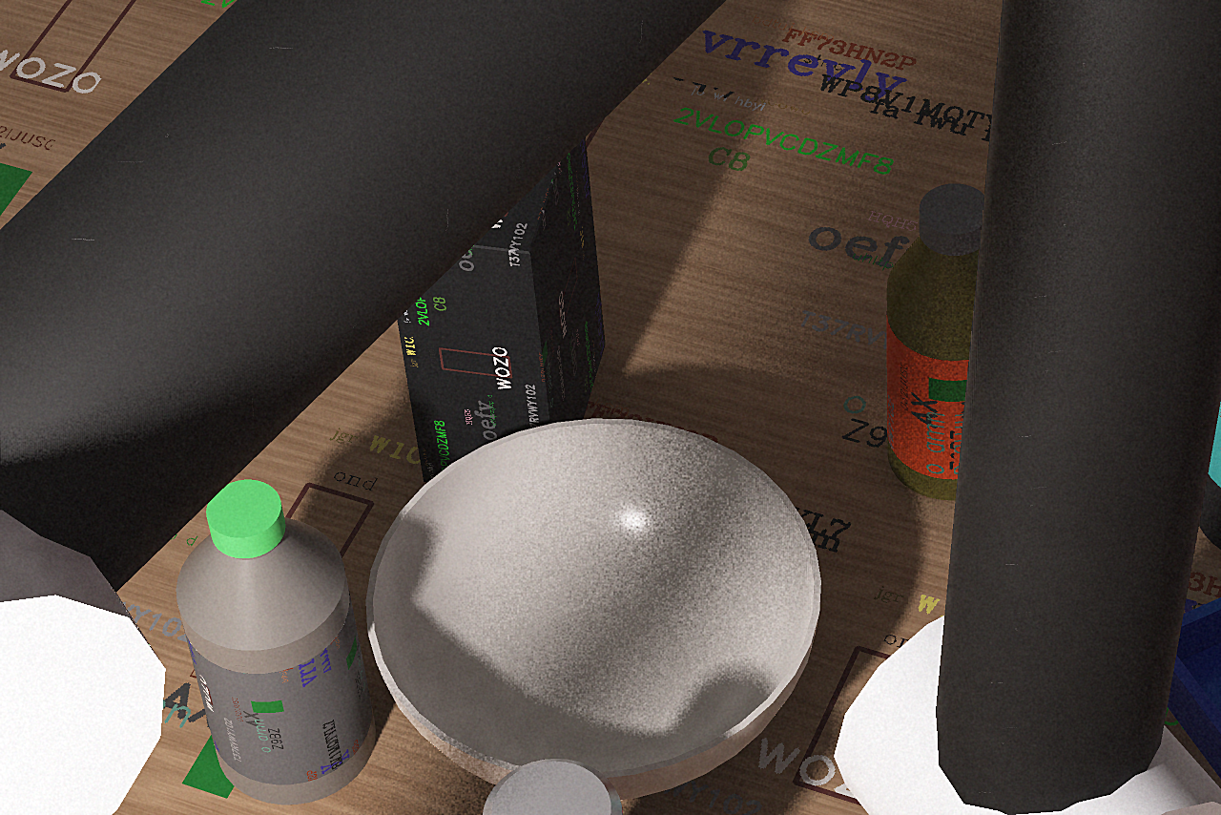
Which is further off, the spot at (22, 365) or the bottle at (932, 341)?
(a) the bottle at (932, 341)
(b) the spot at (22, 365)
(a)

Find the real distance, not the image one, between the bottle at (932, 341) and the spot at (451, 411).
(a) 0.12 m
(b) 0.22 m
(b)

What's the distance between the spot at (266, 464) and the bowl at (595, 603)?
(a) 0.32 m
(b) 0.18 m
(b)

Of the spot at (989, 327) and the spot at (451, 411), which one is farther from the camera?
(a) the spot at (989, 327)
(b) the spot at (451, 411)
(b)

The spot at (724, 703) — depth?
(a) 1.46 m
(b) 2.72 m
(a)

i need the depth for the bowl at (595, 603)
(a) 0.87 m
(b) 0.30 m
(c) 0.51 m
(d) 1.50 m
(d)

